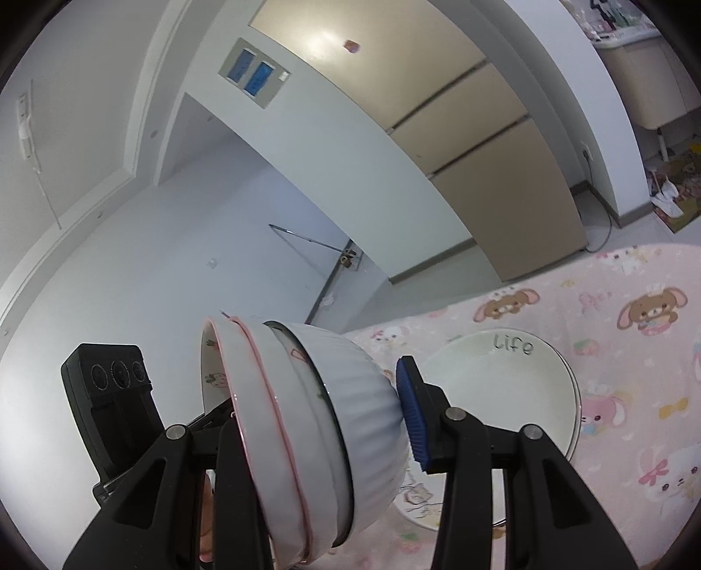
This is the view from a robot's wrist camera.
Of the surface at (254,185) and the surface at (323,85), the shallower in depth is the surface at (323,85).
Looking at the outer bowl at (364,395) and the surface at (557,203), the one further back is the surface at (557,203).
From where the picture was taken, the surface at (226,183) is about 2.8 meters away.
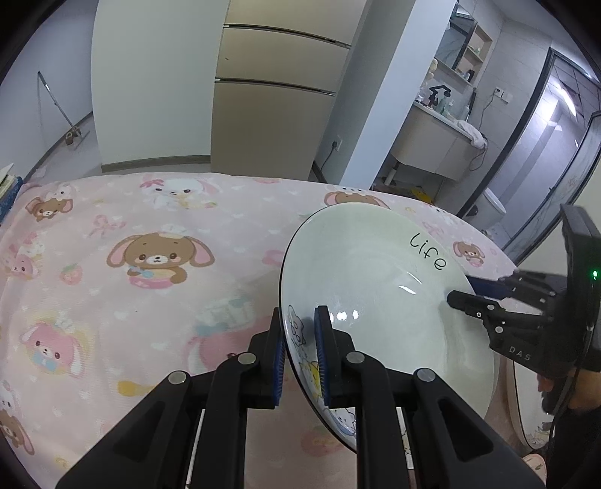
Of the beige cabinet at (278,94) and the pink cartoon tablecloth at (150,263), the shallower in depth is the pink cartoon tablecloth.
Looking at the surface at (419,428) and the surface at (398,272), the one further back is the surface at (398,272).
From where the picture was taken, the white plate at (375,301) is about 0.2 meters away.
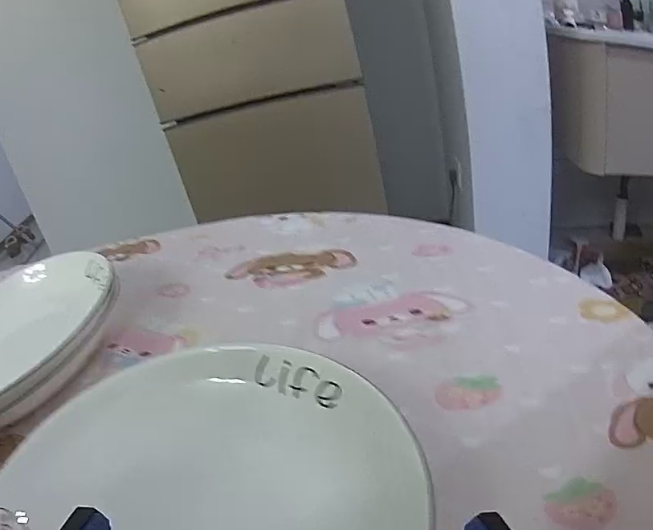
Of the surface at (259,379) and the surface at (404,490), the shallower in depth is the surface at (404,490).
Looking at the surface at (183,331) and the beige fridge at (237,45), the one further back is the beige fridge at (237,45).
From where the picture was taken, the surface at (75,309) is about 0.4 meters away.
